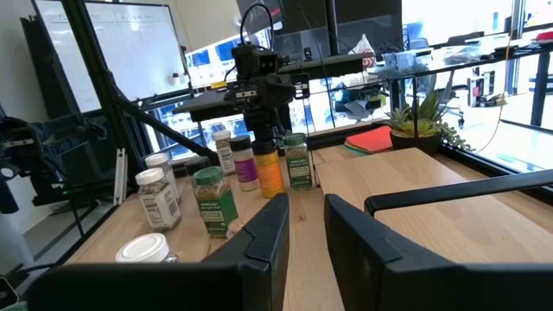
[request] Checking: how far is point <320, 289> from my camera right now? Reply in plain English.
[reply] Looking through the camera, point <320, 289> is about 0.305 m away.
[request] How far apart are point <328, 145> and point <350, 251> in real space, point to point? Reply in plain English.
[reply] Taking depth into account, point <328, 145> and point <350, 251> are 0.715 m apart.
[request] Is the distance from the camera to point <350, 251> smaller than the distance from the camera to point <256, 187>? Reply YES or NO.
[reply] YES
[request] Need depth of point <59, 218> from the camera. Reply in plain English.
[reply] In this image, the depth of point <59, 218> is roughly 2.992 m.
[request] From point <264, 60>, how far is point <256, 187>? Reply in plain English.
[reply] Taking depth into account, point <264, 60> and point <256, 187> are 0.254 m apart.
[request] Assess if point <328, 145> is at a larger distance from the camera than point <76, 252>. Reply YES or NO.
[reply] YES
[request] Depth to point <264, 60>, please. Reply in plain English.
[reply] From the viewpoint of this photo, point <264, 60> is 0.530 m away.
